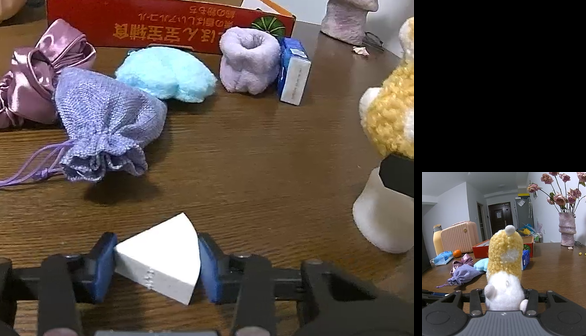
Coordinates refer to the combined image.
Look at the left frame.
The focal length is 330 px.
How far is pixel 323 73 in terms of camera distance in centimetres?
45.4

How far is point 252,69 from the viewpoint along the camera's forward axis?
315 mm

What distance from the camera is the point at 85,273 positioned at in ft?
0.318

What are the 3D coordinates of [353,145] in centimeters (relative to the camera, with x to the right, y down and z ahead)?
(14.6, -2.2, 30.4)

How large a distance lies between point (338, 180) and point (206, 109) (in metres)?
0.133

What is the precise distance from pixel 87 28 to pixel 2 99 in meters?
0.190

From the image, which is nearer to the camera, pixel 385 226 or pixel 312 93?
pixel 385 226

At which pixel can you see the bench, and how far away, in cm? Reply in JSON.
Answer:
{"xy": [248, 174], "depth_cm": 23.7}

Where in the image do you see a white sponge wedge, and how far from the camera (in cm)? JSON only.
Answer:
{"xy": [159, 269], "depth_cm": 13.6}

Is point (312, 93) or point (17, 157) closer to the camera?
point (17, 157)

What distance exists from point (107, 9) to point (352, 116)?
12.47 inches

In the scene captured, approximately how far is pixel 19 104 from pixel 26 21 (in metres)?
0.355

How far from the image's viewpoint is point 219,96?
0.324 meters

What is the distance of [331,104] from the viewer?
367 mm

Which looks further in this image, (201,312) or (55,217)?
(55,217)

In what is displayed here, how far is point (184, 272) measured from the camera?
5.42 inches

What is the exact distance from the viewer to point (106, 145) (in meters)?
0.167

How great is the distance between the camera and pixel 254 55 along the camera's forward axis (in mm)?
304

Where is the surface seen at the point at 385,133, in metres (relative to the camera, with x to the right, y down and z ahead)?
(0.099, -0.018, 0.161)
